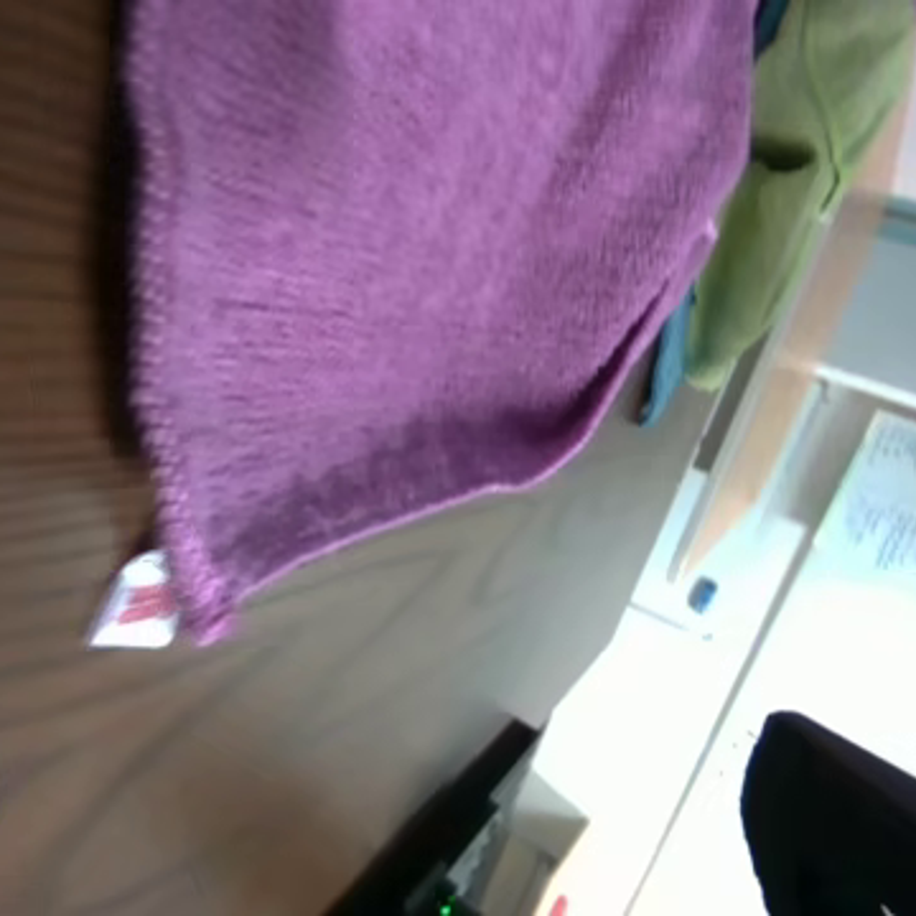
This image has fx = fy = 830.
Q: If I want the fingers aimed exactly at the purple cloth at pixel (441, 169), how do I shift them without going forward?
A: 0.020 m to the right, then 0.048 m up
Q: Determine the axial distance between the fingertips and the white tag at pixel (136, 624).
A: around 0.066 m
Q: Is my end effector aligned on the white tag at pixel (136, 624) inside 0.023 m?
A: nope
Q: Moving forward 0.057 m along where it's aimed, does the hand stay short of the purple cloth?
A: yep
